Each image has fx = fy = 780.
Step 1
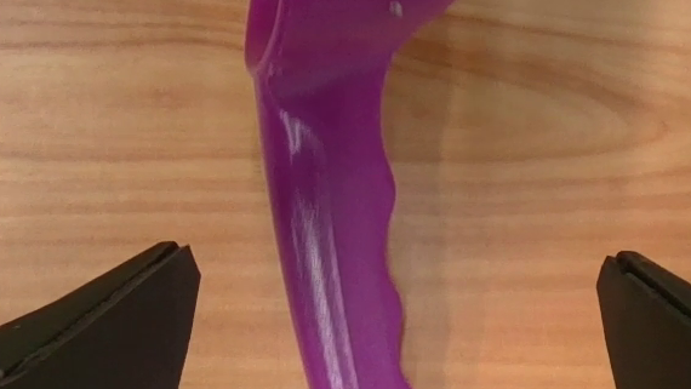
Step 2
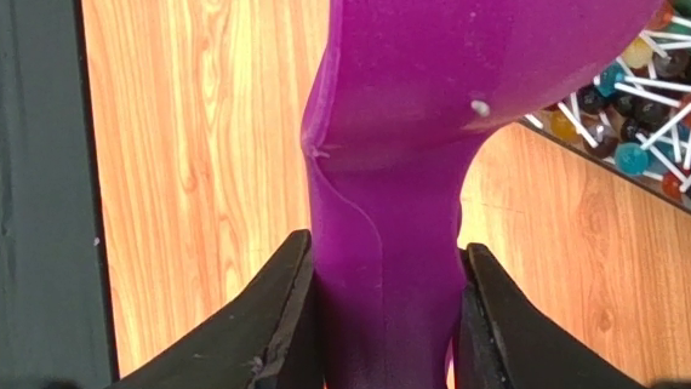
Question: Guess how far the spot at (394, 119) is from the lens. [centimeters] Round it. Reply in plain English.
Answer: The camera's distance to the spot at (394, 119) comes out to 9 cm.

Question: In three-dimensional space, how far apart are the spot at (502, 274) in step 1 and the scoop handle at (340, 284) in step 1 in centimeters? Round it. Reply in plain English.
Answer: The direct distance between the spot at (502, 274) in step 1 and the scoop handle at (340, 284) in step 1 works out to 4 cm.

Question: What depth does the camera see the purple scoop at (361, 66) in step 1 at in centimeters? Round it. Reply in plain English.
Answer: Relative to the camera, the purple scoop at (361, 66) in step 1 sits at a depth of 16 cm.

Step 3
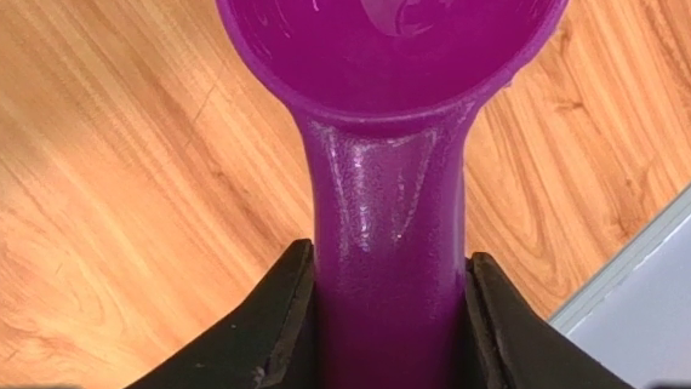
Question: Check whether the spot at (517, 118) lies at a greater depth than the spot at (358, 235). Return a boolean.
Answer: True

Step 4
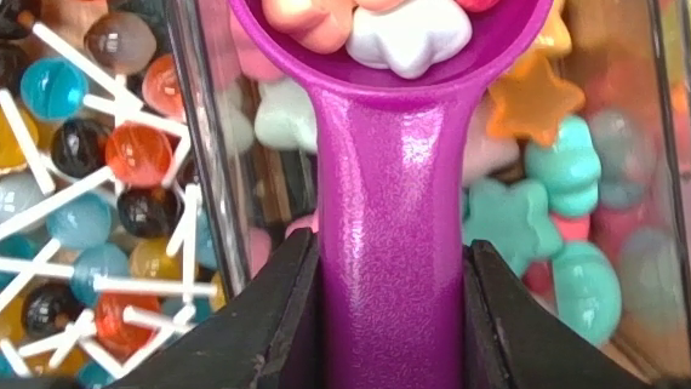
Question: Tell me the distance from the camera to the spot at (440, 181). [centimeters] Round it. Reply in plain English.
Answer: The spot at (440, 181) lies at roughly 11 cm from the camera.

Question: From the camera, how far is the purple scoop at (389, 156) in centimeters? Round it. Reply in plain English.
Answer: The camera depth at the purple scoop at (389, 156) is 11 cm.

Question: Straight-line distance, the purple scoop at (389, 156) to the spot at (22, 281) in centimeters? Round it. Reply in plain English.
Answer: Taking depth into account, the purple scoop at (389, 156) and the spot at (22, 281) are 11 cm apart.

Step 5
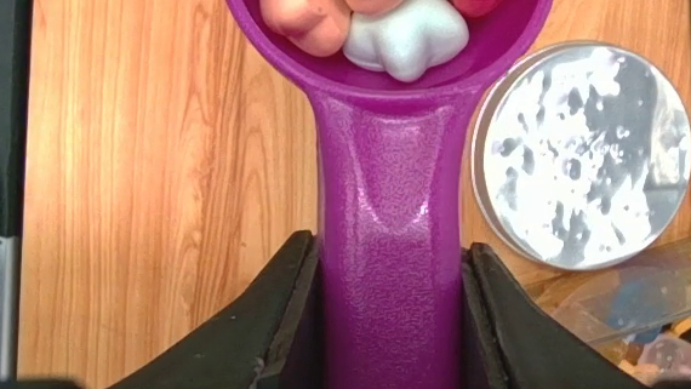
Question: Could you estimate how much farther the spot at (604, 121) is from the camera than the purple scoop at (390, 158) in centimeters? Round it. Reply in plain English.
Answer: With the purple scoop at (390, 158) set to zero depth, the spot at (604, 121) sits at 17 cm.

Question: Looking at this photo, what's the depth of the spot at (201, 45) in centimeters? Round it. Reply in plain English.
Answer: The estimated depth of the spot at (201, 45) from the camera is 27 cm.

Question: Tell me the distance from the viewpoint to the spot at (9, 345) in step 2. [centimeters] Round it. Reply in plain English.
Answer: The distance from the camera to the spot at (9, 345) in step 2 is 46 cm.

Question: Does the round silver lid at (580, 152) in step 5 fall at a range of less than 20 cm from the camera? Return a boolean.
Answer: False

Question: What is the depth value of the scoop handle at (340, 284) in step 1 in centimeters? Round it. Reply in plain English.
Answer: The range from the camera to the scoop handle at (340, 284) in step 1 is 18 cm.

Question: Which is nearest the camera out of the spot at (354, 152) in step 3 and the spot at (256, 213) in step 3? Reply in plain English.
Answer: Of the two, the spot at (354, 152) in step 3 and the spot at (256, 213) in step 3, the one nearest the camera is the spot at (354, 152) in step 3.

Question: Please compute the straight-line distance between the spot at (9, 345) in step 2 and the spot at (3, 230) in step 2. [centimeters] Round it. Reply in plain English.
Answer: From the spot at (9, 345) in step 2 to the spot at (3, 230) in step 2 it is 7 cm.

